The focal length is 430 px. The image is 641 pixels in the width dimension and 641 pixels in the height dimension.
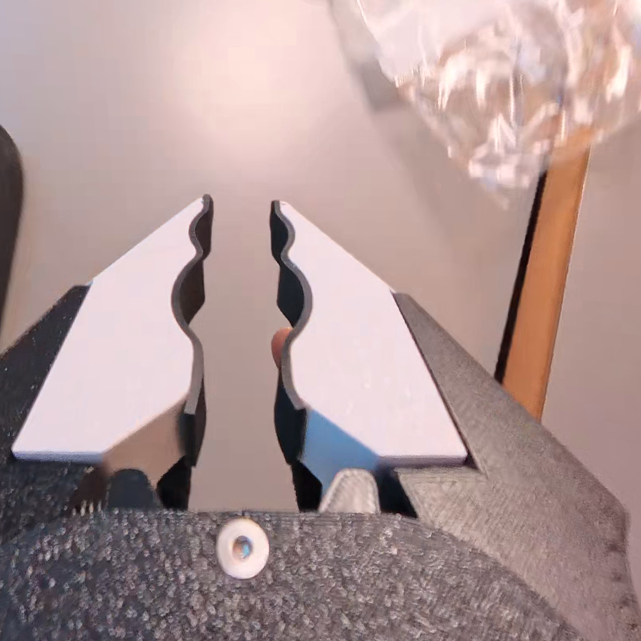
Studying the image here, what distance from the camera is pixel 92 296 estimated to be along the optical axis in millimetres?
86

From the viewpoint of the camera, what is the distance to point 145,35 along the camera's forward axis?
23.3 centimetres

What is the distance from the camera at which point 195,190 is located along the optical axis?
239 millimetres

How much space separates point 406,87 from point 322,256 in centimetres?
22.3

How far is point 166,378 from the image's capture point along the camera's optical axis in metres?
0.074

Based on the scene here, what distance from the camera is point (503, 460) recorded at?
73mm

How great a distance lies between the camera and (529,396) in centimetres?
27.4

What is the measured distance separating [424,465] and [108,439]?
0.046 meters

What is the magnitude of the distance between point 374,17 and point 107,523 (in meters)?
0.324

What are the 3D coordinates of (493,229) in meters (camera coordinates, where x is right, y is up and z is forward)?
(0.114, 0.065, 0.314)

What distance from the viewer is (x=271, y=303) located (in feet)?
0.826

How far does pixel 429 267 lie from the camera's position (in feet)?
0.960

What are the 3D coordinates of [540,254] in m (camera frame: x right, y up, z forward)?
(0.138, 0.047, 0.308)

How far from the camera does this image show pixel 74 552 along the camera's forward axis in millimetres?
50

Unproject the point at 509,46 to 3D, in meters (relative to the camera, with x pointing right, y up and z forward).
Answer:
(0.121, 0.180, 0.281)

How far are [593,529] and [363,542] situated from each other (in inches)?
1.23
